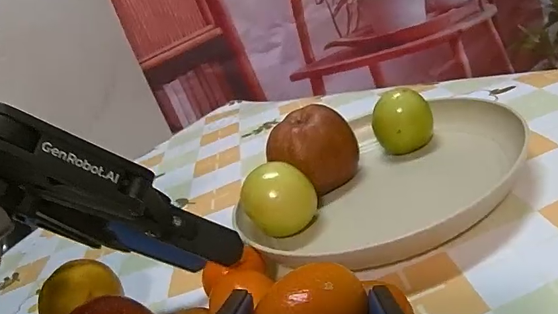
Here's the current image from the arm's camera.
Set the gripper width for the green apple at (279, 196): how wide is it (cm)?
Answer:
4.9 centimeters
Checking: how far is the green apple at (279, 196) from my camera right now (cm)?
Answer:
29.7 centimeters
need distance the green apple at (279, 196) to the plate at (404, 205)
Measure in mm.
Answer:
76 millimeters
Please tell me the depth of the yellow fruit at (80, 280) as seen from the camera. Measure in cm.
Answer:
26.3 centimeters
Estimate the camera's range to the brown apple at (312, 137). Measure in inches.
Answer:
13.0 inches
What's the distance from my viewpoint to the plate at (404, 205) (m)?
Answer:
0.298 meters
